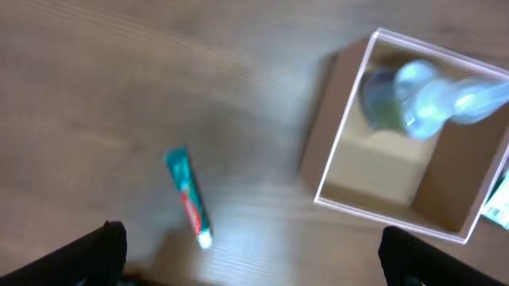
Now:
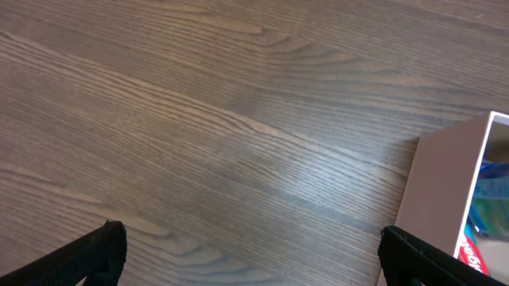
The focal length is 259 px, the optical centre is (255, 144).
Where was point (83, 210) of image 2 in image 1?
[55, 131]
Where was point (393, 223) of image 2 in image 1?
[313, 125]
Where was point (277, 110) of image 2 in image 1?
[217, 31]
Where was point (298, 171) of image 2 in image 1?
[238, 88]
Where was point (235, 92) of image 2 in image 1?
[176, 13]
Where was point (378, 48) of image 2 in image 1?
out of view
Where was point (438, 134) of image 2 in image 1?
[349, 51]
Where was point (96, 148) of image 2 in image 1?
[52, 74]
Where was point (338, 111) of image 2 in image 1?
[272, 30]
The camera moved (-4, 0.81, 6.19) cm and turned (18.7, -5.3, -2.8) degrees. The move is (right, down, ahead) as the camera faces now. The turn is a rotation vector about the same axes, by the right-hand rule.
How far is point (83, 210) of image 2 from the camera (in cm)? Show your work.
Same point in image 1: (55, 131)
Lens distortion: small
With the camera's turn undone = (55, 131) rotated by (-18.7, 5.3, 2.8) degrees = (84, 206)
Parallax in y = 206 - 210 = -4 px, too small to triangulate
Depth ≈ 31.8 cm
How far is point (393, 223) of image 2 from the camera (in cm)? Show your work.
Same point in image 1: (313, 125)
Lens distortion: small
With the camera's turn undone = (313, 125) rotated by (-18.7, 5.3, 2.8) degrees = (340, 215)
Parallax in x = 340 - 393 = -53 px
Pixels from centre = 340 - 255 = 85 px
Depth = (focal length · move right - pixels from centre · move ahead) / parallax = (259 · (-4) - 85 · 6.19) / (-53) = (-1036 - 526.15) / (-53) = -1562.15 / (-53) = 29.5 cm
